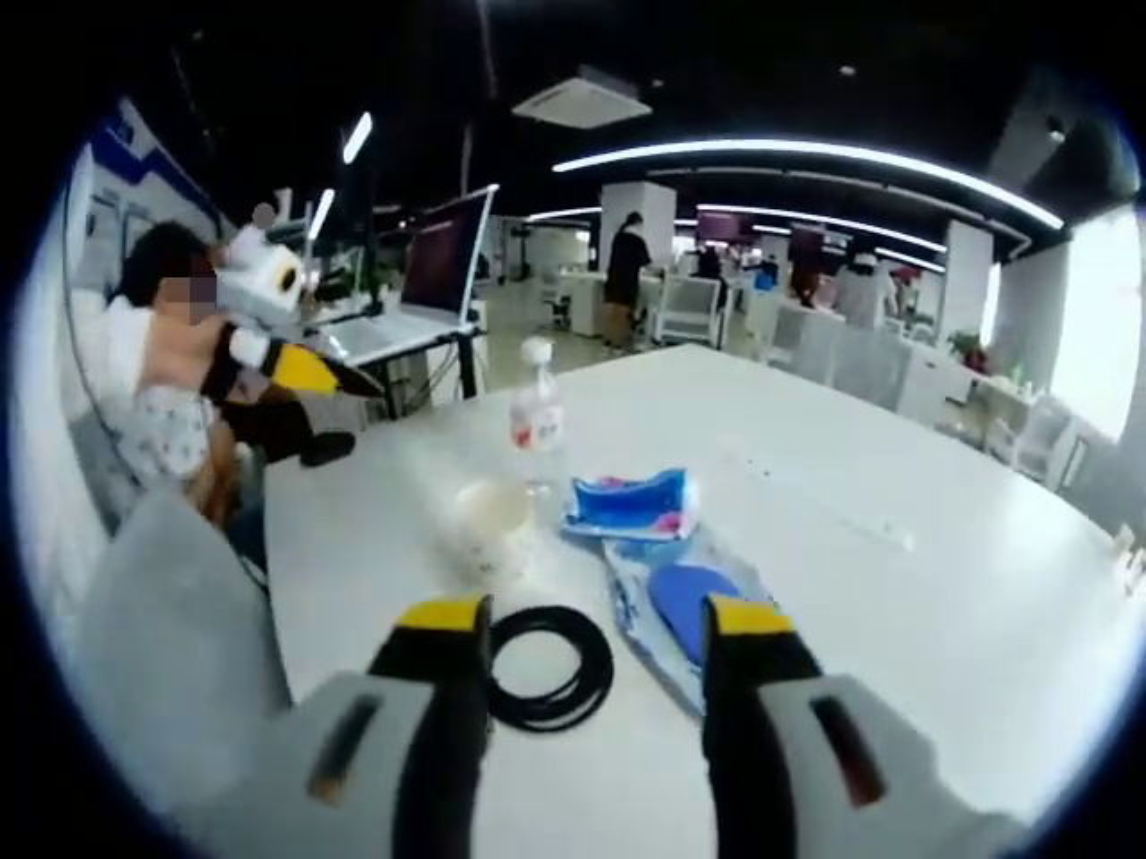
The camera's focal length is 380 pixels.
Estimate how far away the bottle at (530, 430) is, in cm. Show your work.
Real span ≈ 5.6 cm
Opposite edges: (511, 432), (562, 428)
Span in the image = √((562 − 511)² + (432 − 428)²) = 51 px
Depth = focal length × real span ÷ span in the image = 380 × 5.6 ÷ 51 = 41.7 cm
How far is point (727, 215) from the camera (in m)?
2.92
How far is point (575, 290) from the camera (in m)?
4.26
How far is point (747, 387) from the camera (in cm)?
82.0
